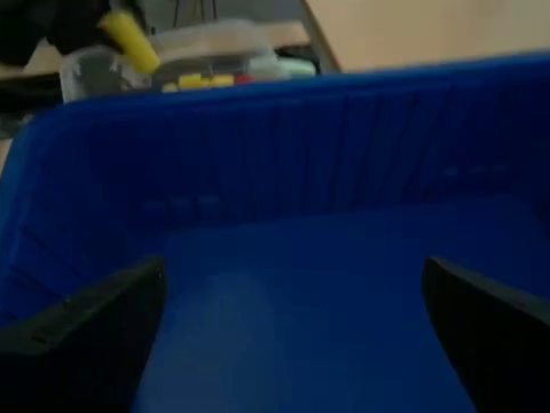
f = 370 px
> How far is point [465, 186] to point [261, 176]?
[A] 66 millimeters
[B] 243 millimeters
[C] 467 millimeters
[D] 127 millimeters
B
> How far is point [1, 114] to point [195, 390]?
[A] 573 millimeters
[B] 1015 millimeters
A
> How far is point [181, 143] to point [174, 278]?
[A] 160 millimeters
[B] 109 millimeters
A
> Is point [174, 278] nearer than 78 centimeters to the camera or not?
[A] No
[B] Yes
B
